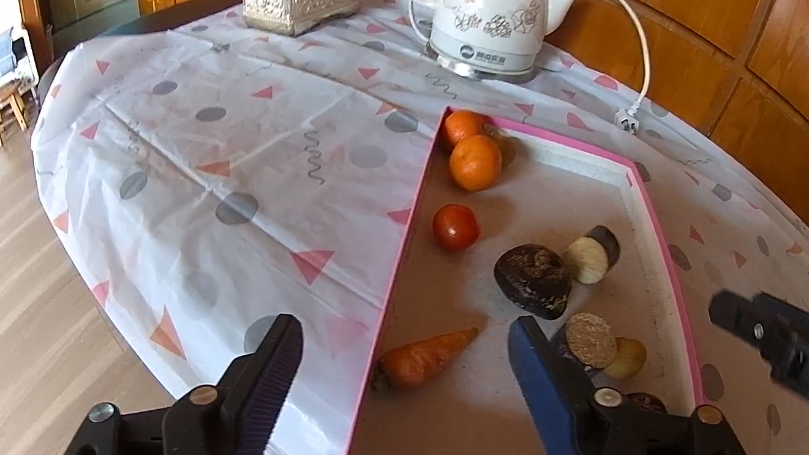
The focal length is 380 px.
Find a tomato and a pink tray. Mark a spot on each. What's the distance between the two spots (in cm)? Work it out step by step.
Tomato: pixel (456, 226), depth ~ 22.0 cm
Pink tray: pixel (453, 450), depth ~ 14.9 cm
Difference in the image plane ~ 10.2 cm
Depth difference = 22.0 - 14.9 = 7.1 cm
Distance = sqrt(difference in the image plane**2 + depth difference**2) = sqrt(10.2**2 + 7.1**2) = 12.4 cm
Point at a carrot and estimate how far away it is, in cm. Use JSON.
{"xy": [405, 367], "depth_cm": 15.5}
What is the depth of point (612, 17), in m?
0.421
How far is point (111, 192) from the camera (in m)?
0.230
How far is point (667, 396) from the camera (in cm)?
17.0
